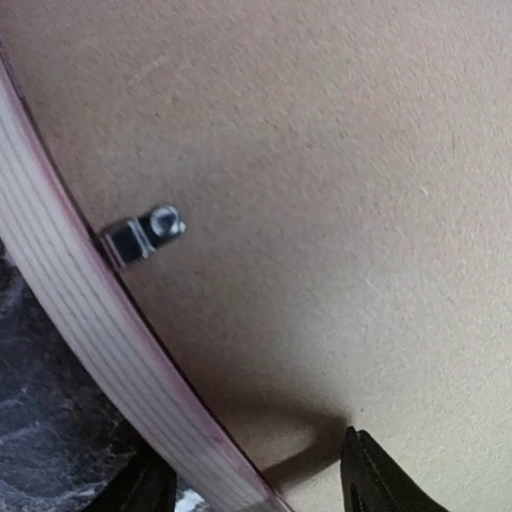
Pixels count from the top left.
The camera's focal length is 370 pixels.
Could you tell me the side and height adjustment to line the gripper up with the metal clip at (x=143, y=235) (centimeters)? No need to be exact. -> left 3 cm, then up 6 cm
